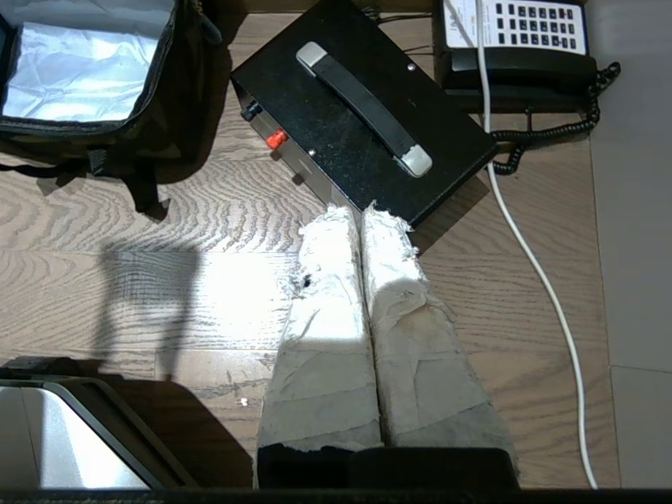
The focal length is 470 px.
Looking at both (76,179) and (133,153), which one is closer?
(133,153)

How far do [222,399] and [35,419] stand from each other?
11.24 inches

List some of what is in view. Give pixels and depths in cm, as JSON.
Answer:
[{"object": "bag", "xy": [154, 134], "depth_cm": 55.2}]

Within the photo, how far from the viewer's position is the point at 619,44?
625 millimetres

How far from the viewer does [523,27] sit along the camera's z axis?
67.0 centimetres

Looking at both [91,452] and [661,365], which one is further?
[661,365]

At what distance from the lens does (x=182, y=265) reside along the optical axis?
646 millimetres

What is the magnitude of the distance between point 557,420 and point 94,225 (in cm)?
69.3

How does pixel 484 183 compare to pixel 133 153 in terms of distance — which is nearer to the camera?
pixel 133 153

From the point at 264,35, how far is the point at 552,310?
578 millimetres

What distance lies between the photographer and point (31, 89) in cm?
67.3

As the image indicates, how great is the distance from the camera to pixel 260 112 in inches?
21.79

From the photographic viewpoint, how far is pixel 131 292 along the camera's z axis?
2.089ft

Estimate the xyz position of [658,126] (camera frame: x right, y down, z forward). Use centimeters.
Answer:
(38.0, -14.8, 56.6)

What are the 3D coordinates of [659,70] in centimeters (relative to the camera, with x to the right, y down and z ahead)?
(37.9, -21.3, 56.1)

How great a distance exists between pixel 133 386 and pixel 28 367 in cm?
13.9

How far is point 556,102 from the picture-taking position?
26.20 inches

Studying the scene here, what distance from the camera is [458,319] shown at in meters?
0.64
